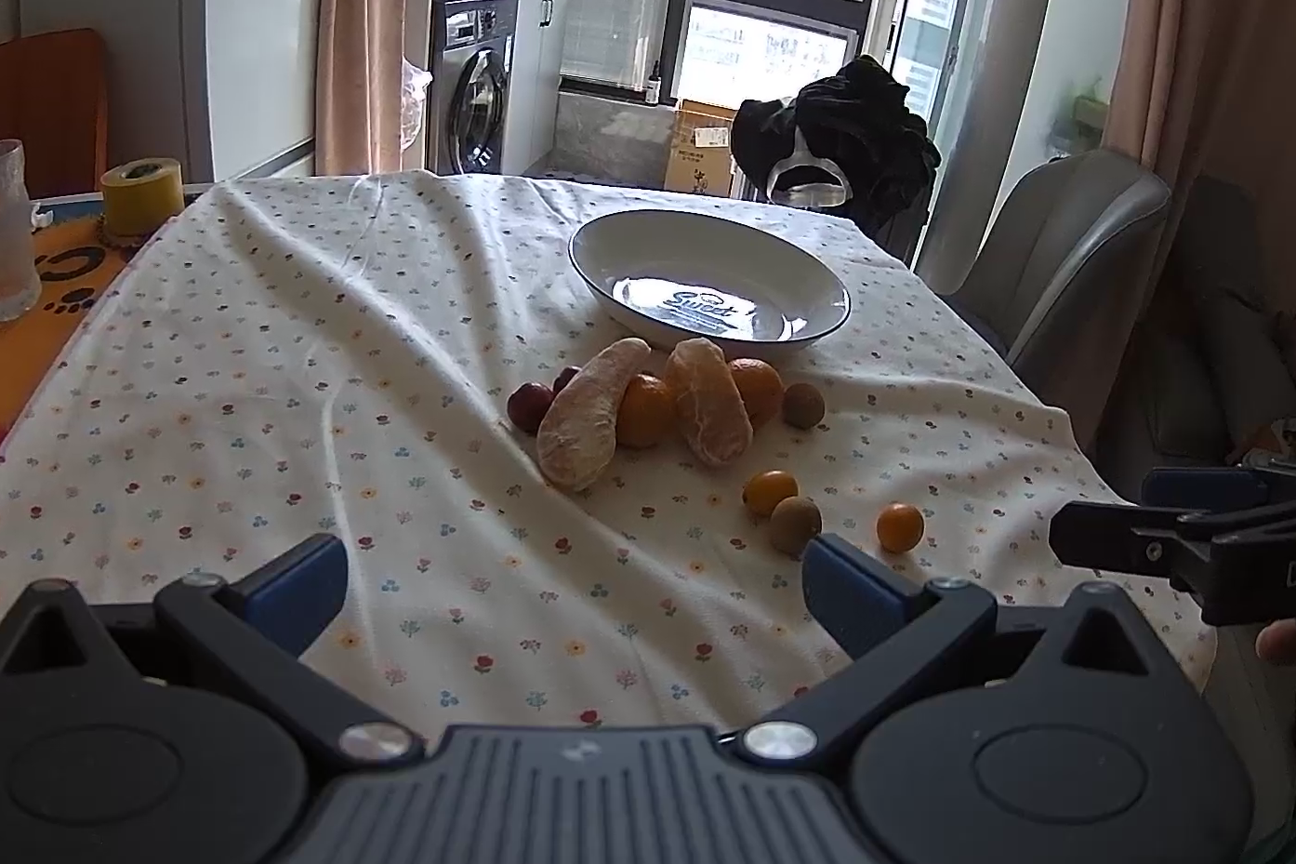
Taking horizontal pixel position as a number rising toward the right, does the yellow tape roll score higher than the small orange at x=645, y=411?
no

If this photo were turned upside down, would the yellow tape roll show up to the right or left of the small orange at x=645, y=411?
right

